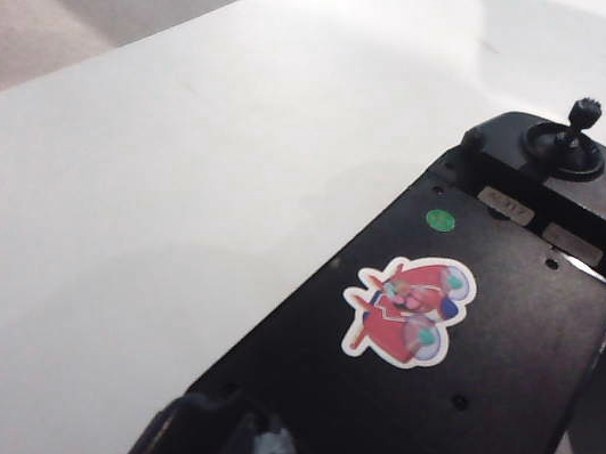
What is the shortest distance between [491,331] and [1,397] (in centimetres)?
14.1

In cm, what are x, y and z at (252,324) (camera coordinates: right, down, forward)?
(-1.7, 3.3, 17.4)

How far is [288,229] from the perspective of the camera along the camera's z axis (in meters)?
0.200

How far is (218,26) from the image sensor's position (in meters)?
0.267

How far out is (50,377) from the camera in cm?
15.1

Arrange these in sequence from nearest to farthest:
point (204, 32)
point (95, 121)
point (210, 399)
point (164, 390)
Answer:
point (210, 399) < point (164, 390) < point (95, 121) < point (204, 32)

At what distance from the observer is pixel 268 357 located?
142 millimetres

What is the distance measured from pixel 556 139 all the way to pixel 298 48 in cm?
13.7

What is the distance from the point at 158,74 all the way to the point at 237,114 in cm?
4.2

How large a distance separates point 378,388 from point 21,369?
4.00 inches

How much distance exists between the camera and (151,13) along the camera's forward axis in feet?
4.219

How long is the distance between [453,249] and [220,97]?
0.127 metres

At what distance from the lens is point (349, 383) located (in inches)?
5.51

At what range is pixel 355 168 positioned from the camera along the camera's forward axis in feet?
0.747

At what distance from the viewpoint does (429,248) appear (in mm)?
175

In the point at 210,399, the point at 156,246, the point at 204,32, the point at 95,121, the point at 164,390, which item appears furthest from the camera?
the point at 204,32

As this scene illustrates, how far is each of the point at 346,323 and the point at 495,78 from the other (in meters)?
0.201

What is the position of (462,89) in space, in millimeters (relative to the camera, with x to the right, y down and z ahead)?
(86, -74, 277)

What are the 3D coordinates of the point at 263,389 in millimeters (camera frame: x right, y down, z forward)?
(-10, 43, 135)

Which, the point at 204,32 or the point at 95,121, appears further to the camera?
the point at 204,32

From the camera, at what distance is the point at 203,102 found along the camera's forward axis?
0.233 metres

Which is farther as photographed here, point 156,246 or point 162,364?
point 156,246
